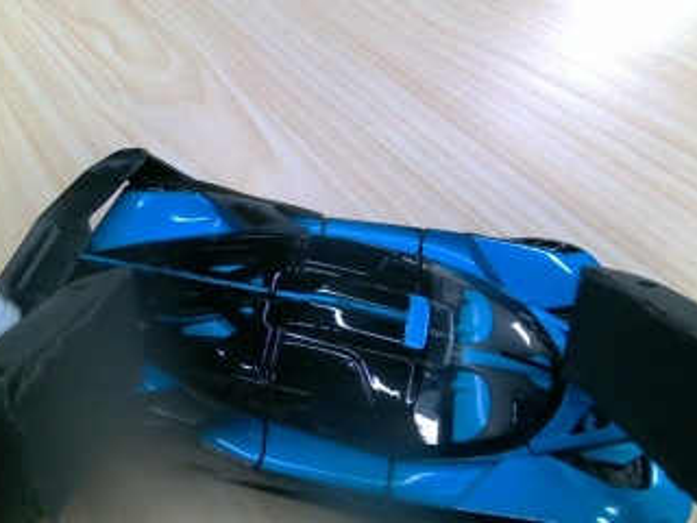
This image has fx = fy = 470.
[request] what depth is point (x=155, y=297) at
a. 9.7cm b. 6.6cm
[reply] a
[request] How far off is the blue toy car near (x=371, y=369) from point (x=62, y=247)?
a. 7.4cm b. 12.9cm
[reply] a
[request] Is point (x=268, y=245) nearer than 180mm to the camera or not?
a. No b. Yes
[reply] b
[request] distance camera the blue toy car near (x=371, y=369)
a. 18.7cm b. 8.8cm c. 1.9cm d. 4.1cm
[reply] b
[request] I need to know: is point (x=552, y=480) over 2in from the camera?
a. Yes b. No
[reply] a
